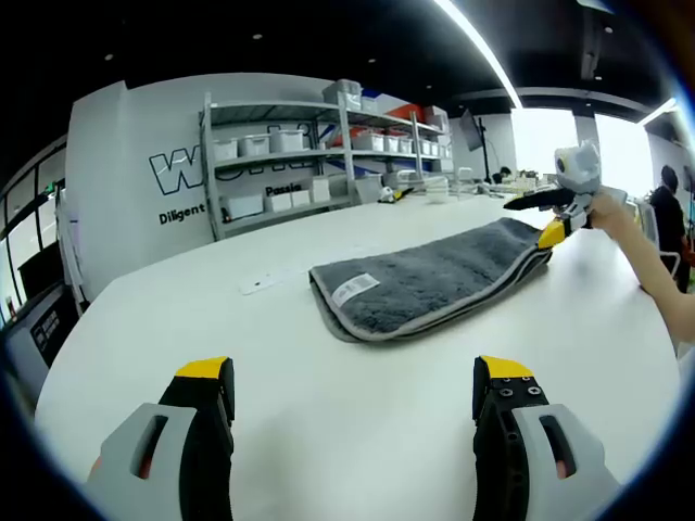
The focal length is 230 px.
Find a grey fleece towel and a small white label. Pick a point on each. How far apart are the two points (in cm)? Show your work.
Grey fleece towel: pixel (392, 295), depth ≈ 22.3 cm
Small white label: pixel (358, 284), depth ≈ 24.8 cm
Offset across the image ≈ 3.3 cm
Depth offset = 24.8 - 22.3 = 2.5 cm
Total distance = sqrt(offset across the image^2 + depth offset^2) = sqrt(3.3^2 + 2.5^2) = 4.1 cm
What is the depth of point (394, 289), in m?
0.232
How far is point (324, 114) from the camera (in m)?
2.399
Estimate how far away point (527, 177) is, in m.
2.678
